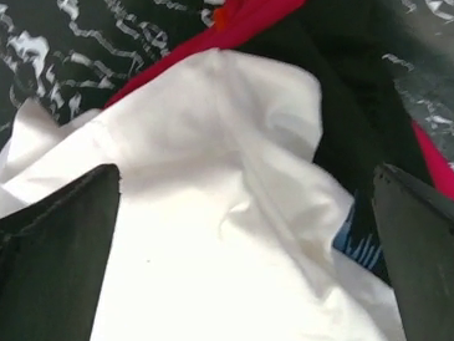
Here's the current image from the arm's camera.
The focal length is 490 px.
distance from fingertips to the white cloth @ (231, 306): 4.9 inches
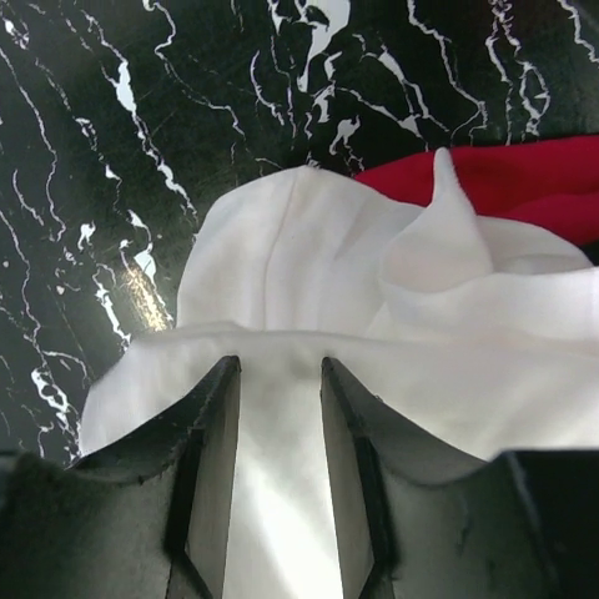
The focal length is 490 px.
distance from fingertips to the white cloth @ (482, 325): 2.6 inches
